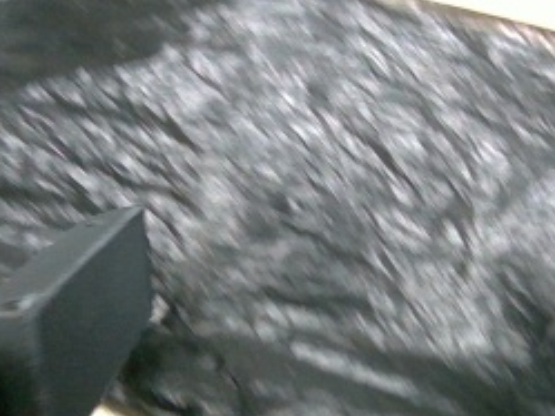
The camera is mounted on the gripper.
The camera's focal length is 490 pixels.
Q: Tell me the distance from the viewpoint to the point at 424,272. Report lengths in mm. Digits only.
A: 97
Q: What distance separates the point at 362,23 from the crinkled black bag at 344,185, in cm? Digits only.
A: 6
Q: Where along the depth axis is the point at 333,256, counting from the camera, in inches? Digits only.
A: 4
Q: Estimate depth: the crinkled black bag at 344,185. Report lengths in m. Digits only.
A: 0.11
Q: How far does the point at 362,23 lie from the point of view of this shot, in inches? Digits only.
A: 5
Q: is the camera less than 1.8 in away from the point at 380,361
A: no
